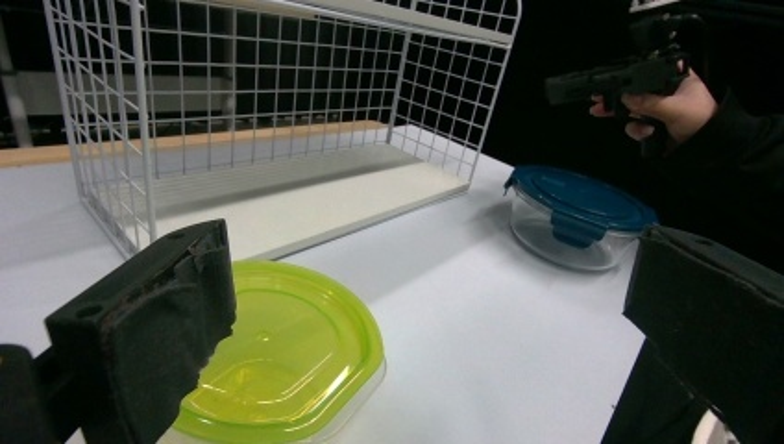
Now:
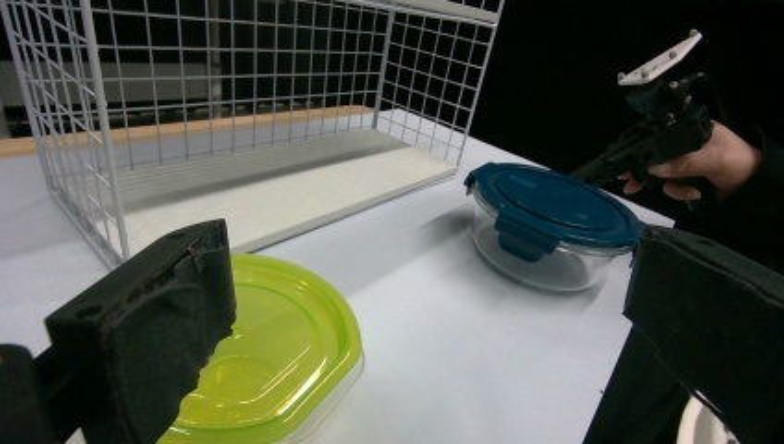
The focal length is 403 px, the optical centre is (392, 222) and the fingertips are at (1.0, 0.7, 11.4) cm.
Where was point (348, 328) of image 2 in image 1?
[370, 335]
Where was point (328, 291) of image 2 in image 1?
[349, 298]
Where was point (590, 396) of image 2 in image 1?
[601, 410]
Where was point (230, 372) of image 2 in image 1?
[253, 375]
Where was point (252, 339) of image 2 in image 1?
[276, 343]
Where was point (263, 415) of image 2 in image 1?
[287, 415]
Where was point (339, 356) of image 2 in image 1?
[361, 362]
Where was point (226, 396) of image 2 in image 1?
[249, 397]
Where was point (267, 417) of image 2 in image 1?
[290, 417]
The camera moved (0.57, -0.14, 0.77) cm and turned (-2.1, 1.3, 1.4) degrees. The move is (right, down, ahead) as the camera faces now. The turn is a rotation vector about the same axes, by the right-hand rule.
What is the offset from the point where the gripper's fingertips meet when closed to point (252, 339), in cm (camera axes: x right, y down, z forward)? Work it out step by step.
In image 1: (276, 343)
Lens distortion: small
Without the rotation = (276, 343) rotated by (2.1, -1.3, -1.4) degrees = (270, 331)
Parallax in x = 270 − 252 = 18 px
Pixels from centre = 270 − 392 = -122 px
Depth = (focal length × move right − pixels from centre × move ahead) / parallax = (403 × 0.57 − (-122) × 0.77) / 18 = (229.71 − (-93.94)) / 18 = 323.65 / 18 = 18.0 cm
Right of the camera = (x − centre x) × depth / focal length = (252 − 392) × 18.0 / 403 = -6.3 cm
Down from the camera = (y − centre y) × depth / focal length = (339 − 222) × 18.0 / 403 = 5.2 cm
From the fingertips = (right, down, depth) − fingertips = (-6.3, 5.2, 18.0) − (1.0, 0.7, 11.4) = (-7.3, 4.5, 6.6) cm
Between the fingers? no
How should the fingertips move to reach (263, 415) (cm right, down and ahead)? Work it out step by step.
In image 1: (287, 415)
Lens distortion: small
Without the rotation = (287, 415) rotated by (2.1, -1.3, -1.4) degrees = (284, 401)
Parallax in x = 284 − 263 = 21 px
Pixels from centre = 284 − 392 = -108 px
Depth = (focal length × move right − pixels from centre × move ahead) / parallax = (403 × 0.57 − (-108) × 0.77) / 21 = (229.71 − (-83.16)) / 21 = 312.87 / 21 = 14.9 cm
Right of the camera = (x − centre x) × depth / focal length = (263 − 392) × 14.9 / 403 = -4.8 cm
Down from the camera = (y − centre y) × depth / focal length = (415 − 222) × 14.9 / 403 = 7.1 cm
From the fingertips = (right, down, depth) − fingertips = (-4.8, 7.1, 14.9) − (1.0, 0.7, 11.4) = (-5.8, 6.4, 3.5) cm
Between the fingers? no
